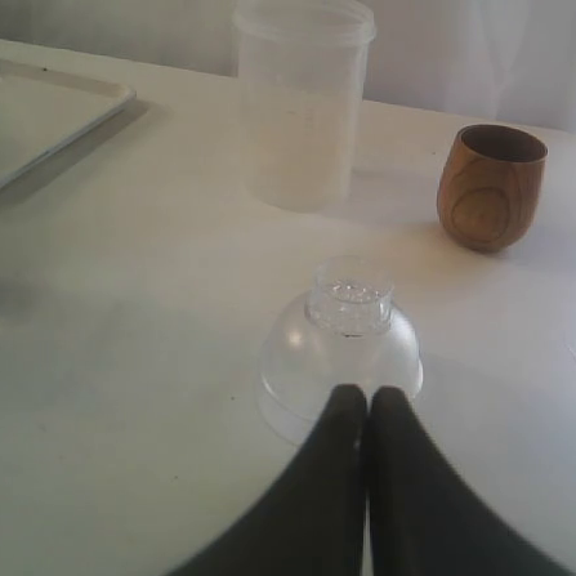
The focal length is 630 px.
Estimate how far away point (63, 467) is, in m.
0.289
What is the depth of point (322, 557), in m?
0.066
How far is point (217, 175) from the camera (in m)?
0.543
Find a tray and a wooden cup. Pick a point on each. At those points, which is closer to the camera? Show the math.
Tray: at (16, 112), depth ~ 59.2 cm
Wooden cup: at (494, 173), depth ~ 43.7 cm
Compare the depths: 43.7 < 59.2
Closer: wooden cup
